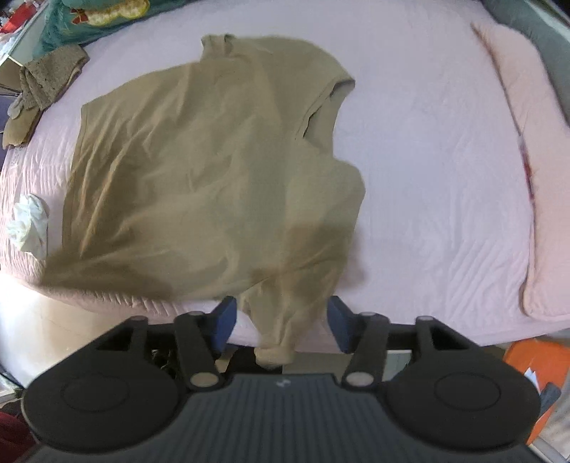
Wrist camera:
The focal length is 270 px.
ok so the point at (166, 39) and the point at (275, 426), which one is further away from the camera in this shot The point at (166, 39)
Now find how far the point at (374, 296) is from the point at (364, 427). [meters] About 0.359 m
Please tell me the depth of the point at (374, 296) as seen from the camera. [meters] About 0.376 m
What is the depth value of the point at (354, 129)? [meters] About 0.394 m
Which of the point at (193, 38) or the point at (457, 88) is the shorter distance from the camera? The point at (457, 88)
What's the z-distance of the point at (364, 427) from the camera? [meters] About 0.041 m
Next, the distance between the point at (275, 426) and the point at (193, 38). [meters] About 0.682 m
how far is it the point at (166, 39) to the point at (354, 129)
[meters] About 0.520 m
